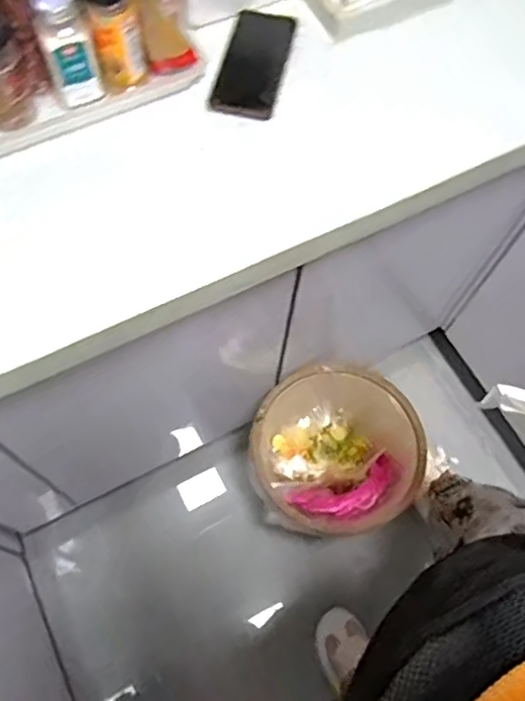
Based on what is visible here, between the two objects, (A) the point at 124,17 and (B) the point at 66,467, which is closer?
(A) the point at 124,17

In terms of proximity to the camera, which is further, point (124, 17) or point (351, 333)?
point (351, 333)

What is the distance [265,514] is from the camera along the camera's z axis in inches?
44.23

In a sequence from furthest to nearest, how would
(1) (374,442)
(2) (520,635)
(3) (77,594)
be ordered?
1. (3) (77,594)
2. (1) (374,442)
3. (2) (520,635)

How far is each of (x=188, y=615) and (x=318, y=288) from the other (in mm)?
1135

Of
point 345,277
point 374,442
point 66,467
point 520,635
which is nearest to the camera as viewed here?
point 520,635

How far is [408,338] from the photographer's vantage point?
1441 mm

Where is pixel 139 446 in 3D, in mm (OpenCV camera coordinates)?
(-461, 363, 2279)

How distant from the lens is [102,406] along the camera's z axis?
2178 millimetres

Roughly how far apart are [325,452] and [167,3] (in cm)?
79.4

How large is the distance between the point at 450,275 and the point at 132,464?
1387mm

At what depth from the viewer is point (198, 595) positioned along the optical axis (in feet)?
6.30

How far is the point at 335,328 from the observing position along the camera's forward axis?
55.19 inches

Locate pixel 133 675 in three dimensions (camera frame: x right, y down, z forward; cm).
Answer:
(-36.9, 93.2, 173.6)

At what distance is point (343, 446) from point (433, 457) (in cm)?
17.5

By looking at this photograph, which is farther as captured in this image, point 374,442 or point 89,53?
point 374,442

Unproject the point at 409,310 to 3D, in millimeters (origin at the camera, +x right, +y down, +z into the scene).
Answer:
(342, -93, 1436)

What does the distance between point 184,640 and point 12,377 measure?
143.8 centimetres

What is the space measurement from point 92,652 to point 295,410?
103.2 cm

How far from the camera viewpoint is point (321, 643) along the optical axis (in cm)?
117.8

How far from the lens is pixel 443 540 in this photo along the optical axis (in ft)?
3.05

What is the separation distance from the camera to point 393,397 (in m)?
1.11

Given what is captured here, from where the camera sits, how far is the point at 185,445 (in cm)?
270.8
